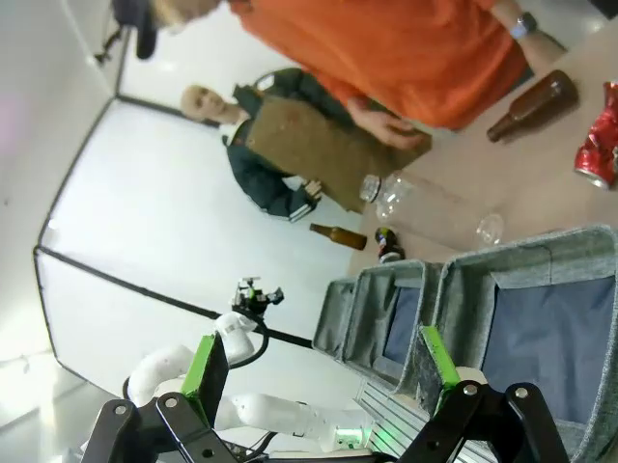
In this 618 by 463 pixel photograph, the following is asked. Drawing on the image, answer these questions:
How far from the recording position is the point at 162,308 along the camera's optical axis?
1561 mm

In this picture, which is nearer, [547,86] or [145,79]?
[547,86]

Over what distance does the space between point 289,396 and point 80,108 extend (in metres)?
1.820

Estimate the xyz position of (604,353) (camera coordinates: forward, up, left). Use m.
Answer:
(0.246, -0.113, -0.292)

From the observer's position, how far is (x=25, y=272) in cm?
149.6

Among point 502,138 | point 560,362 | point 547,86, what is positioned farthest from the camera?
point 502,138

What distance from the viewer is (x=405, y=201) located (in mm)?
488

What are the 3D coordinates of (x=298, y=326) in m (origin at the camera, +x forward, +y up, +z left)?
(1.587, -0.403, 0.050)

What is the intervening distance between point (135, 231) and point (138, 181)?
0.805 ft

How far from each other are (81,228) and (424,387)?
6.006 ft

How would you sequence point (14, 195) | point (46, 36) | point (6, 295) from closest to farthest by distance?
point (46, 36) → point (14, 195) → point (6, 295)

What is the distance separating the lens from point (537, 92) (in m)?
0.408

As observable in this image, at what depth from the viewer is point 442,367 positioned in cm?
10.1

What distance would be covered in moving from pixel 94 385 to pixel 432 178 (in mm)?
2085

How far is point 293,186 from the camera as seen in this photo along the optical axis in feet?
5.161

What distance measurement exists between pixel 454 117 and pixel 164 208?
1.320 metres

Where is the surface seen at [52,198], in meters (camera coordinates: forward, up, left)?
(1.505, 0.215, 1.358)

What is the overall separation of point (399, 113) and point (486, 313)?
0.554 metres

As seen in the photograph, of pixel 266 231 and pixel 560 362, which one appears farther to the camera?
pixel 266 231

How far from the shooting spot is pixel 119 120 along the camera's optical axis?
1.586 metres

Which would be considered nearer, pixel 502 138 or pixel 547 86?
pixel 547 86

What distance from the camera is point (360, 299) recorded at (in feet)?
2.565

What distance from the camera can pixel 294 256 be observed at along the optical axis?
1.599 meters
